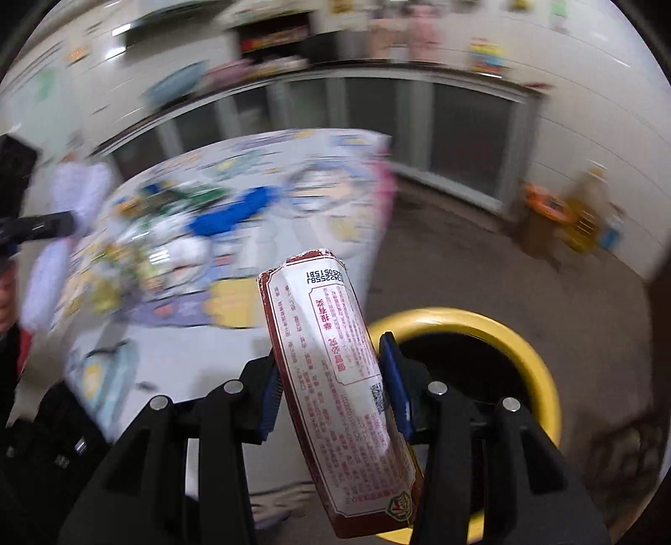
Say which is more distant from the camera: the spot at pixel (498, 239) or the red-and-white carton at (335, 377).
the spot at pixel (498, 239)

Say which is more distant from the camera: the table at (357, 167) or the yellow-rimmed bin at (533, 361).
the table

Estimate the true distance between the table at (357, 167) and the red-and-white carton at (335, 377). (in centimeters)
50.5 centimeters

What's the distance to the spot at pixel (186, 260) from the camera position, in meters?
0.313 meters

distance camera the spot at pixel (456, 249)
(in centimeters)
106.1 centimeters

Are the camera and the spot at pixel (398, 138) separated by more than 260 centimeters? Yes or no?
no

